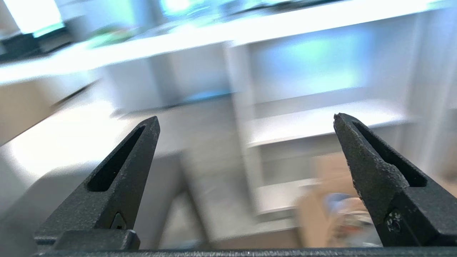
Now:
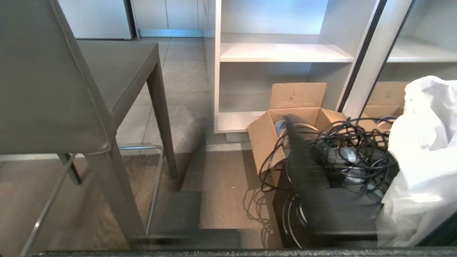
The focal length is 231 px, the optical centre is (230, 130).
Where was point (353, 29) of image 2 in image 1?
[403, 86]
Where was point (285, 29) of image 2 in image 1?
[320, 89]
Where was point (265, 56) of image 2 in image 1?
[301, 131]
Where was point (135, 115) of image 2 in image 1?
hidden
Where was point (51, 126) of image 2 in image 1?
out of view
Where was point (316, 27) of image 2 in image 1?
[354, 82]
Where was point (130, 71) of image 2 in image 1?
[153, 206]
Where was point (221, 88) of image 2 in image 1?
[259, 156]
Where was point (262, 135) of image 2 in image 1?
[312, 220]
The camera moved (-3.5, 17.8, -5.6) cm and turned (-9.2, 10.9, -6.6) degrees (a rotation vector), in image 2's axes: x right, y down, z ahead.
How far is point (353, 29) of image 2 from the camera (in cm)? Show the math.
In image 1: (403, 86)
Lens distortion: small
Corrected for the turn = (403, 86) rotated by (9.2, -10.9, 6.6) degrees = (352, 70)
Shift in y = 70 − 29 = 41 px
Pixels from centre = 70 − 130 = -60 px
Depth = (focal length × move down − pixels from centre × move ahead) / shift = (231 × 17.8 − (-60) × (-5.6)) / 41 = (4111.8 − 336) / 41 = 3775.8 / 41 = 92.1 cm
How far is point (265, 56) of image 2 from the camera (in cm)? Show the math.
In image 1: (301, 131)
Lens distortion: small
Corrected for the turn = (301, 131) rotated by (9.2, -10.9, 6.6) degrees = (257, 100)
Shift in y = 100 − 56 = 44 px
Pixels from centre = 100 − 130 = -30 px
Depth = (focal length × move down − pixels from centre × move ahead) / shift = (231 × 17.8 − (-30) × (-5.6)) / 44 = (4111.8 − 168) / 44 = 3943.8 / 44 = 89.6 cm
